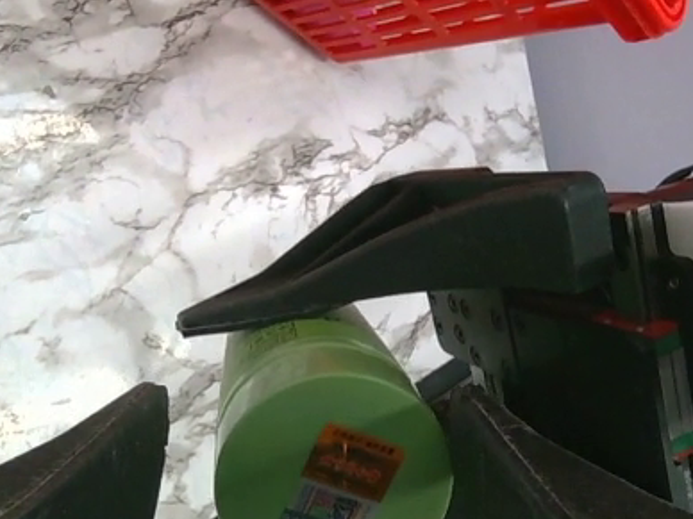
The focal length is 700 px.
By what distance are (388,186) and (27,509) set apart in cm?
15.0

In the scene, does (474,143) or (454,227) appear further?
(474,143)

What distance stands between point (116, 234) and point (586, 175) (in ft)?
1.068

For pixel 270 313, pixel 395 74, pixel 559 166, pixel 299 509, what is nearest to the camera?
pixel 299 509

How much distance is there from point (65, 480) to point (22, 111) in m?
0.329

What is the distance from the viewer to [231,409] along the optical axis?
0.143m

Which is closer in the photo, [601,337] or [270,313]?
[601,337]

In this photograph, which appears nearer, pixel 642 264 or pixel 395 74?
pixel 642 264

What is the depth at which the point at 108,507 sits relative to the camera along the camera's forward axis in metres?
0.107

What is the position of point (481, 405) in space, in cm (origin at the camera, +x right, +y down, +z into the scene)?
(2.4, 2.7, 12.6)

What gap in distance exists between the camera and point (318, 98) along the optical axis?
0.521 metres

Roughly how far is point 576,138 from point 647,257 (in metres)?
0.640

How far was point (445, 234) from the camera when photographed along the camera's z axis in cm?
15.4

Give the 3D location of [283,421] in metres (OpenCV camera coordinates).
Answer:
(-0.012, 0.031, 0.133)

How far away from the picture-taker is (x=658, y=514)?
7.7cm

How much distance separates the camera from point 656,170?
700 millimetres

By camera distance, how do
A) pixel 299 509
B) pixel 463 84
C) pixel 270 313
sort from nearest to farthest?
pixel 299 509 < pixel 270 313 < pixel 463 84

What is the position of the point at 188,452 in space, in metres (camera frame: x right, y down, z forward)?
(-0.099, 0.121, 0.429)

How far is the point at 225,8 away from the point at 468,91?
10.41 inches

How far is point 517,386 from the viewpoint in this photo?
189 millimetres

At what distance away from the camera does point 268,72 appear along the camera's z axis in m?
0.489

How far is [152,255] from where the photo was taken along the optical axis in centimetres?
42.0

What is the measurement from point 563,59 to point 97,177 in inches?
20.24
